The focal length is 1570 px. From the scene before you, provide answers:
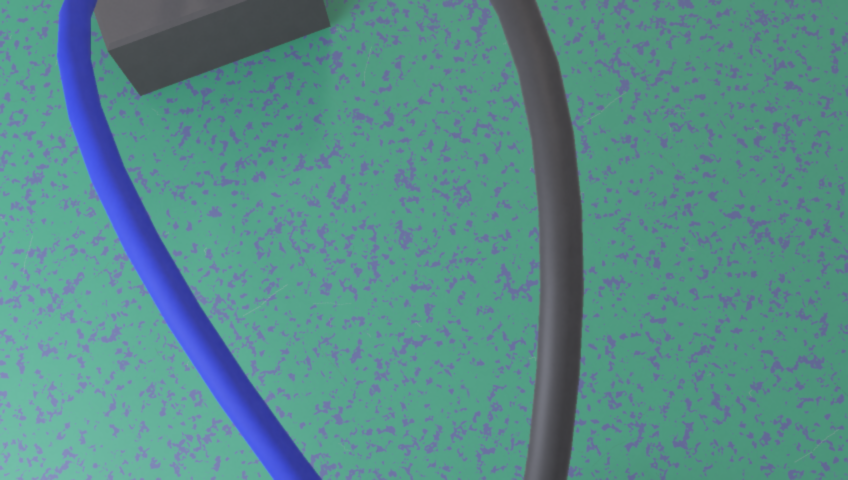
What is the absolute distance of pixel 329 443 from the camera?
0.64 metres

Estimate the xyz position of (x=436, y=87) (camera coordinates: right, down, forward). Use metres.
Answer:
(0.005, -0.065, 0.670)

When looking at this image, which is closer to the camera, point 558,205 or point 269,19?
point 558,205

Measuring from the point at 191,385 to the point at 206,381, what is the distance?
259 millimetres

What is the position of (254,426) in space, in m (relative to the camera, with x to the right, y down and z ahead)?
(-0.042, 0.046, 0.390)

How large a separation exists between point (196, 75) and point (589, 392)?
215 millimetres

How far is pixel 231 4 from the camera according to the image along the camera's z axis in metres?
0.61

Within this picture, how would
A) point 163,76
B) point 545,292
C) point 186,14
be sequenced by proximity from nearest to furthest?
point 545,292 < point 186,14 < point 163,76

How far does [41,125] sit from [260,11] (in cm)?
11.5

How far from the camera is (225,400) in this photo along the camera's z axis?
15.38 inches

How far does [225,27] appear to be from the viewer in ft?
2.08

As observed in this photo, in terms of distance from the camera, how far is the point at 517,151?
66.3 cm

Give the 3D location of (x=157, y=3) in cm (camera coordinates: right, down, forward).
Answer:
(-10.4, -9.3, 61.4)

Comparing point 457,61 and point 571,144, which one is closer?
point 571,144

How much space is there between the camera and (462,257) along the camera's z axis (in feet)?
2.15

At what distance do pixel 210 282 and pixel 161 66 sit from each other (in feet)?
0.30

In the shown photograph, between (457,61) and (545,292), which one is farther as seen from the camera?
(457,61)

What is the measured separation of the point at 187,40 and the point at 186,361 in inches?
5.20

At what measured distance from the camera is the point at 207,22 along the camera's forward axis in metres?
0.62

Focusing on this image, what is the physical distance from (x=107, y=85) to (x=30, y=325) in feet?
0.35

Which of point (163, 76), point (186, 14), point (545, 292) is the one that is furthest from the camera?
point (163, 76)

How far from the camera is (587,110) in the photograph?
2.183ft

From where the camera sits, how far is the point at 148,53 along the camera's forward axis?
630mm
